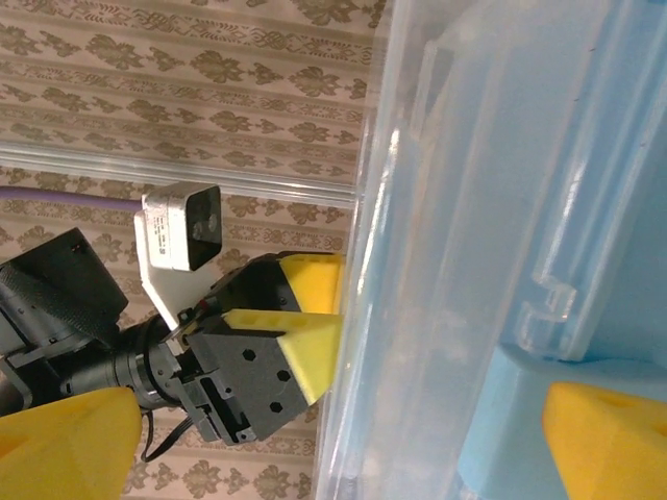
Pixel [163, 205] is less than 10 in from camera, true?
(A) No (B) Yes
B
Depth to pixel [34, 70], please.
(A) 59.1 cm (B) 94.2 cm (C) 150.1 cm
A
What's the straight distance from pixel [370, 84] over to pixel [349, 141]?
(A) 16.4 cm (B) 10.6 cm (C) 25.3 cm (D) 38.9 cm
A
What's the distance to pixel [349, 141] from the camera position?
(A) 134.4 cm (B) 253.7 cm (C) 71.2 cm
C
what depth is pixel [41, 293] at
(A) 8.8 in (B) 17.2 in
A
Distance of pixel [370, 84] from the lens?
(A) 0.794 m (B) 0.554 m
B
